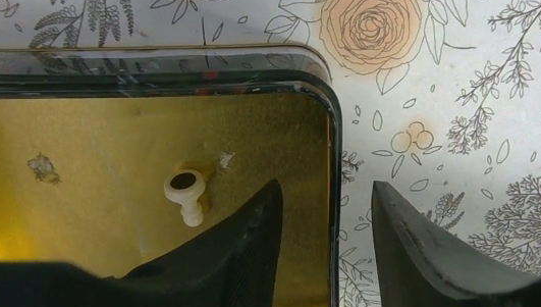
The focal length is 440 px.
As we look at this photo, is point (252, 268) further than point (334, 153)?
No

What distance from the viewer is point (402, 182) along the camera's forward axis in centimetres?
18.8

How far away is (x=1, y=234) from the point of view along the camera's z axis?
20.9cm

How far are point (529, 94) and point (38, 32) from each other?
0.636 feet

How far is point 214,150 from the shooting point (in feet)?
0.59

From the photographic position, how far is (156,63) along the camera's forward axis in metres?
0.17

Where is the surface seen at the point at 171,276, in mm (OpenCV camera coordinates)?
(-15, 20, 73)

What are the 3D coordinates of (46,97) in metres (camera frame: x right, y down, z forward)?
(-0.076, -0.020, 0.163)

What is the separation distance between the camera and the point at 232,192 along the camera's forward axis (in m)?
0.19

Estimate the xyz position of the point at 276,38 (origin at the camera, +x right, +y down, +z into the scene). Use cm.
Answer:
(0.3, -4.4, 16.8)

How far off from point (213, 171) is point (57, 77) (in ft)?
0.21

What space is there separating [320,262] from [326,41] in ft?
0.32

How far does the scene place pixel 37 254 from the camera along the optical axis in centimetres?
21.3

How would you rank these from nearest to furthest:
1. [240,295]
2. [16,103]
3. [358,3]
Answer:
[240,295], [358,3], [16,103]

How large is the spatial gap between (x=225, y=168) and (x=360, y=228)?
0.220 feet

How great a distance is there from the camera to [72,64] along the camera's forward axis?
0.570ft

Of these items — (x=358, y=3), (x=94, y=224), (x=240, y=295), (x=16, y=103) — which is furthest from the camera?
(x=94, y=224)

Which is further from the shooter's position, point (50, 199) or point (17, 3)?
point (50, 199)

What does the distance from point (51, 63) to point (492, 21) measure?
16.8 cm

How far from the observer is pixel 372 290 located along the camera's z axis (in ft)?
0.70

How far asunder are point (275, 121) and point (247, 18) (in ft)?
0.13

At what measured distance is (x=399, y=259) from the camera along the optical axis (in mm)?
90

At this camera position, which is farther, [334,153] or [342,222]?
[342,222]
